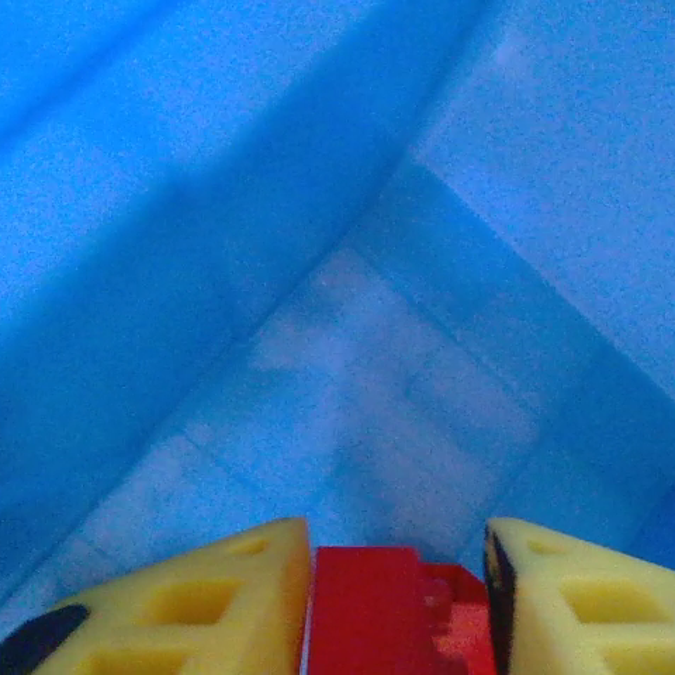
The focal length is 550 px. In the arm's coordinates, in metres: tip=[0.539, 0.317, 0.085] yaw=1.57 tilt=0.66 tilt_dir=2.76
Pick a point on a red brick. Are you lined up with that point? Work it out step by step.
Red brick: pixel (384, 616)
Where the gripper would land if lowered vertically: (336, 502)
Gap right in the image ≈ -0.007 m (as if seen from straight overhead; perspective puts the point's pixel right of the landing spot)
Gap up in the image ≈ -0.006 m
Image right, in the arm's axes = (cos(yaw), sin(yaw)) = (cos(1.57), sin(1.57)) = (0.001, 1.000)
Image up, in the arm's axes = (-sin(yaw), cos(yaw)) = (-1.000, 0.001)
Move = gap right · image right + gap up · image up = -0.007 · (0.001, 1.000) + (-0.006) · (-1.000, 0.001) = (0.006, -0.007) m
Goal = tip + move = (0.539, 0.317) + (0.006, -0.007) = (0.545, 0.310) m
Distance to move = √(0.006² + (-0.007)²) = 0.009 m
Lined up (within 0.02 m)? 0.009 < 0.02, so yes
